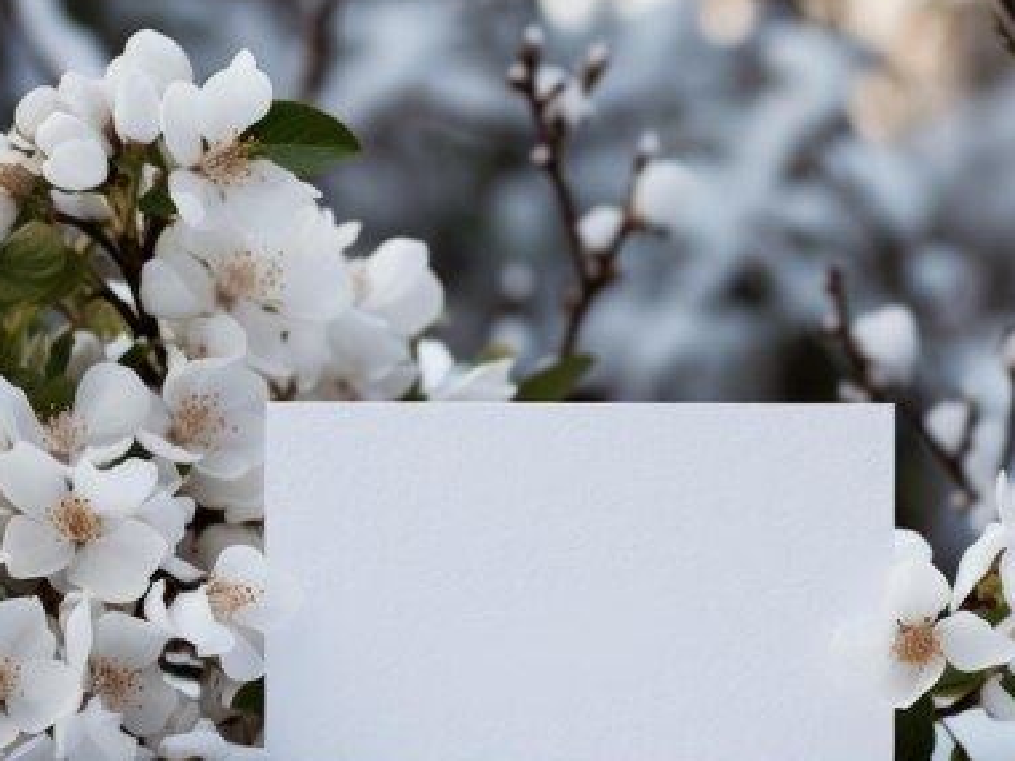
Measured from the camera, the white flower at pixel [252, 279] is 44 cm away.
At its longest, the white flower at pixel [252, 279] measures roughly 3 cm.
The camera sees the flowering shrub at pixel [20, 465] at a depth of 41 cm.
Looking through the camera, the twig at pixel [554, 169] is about 59 cm away.
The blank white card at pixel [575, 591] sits 42 cm from the camera.
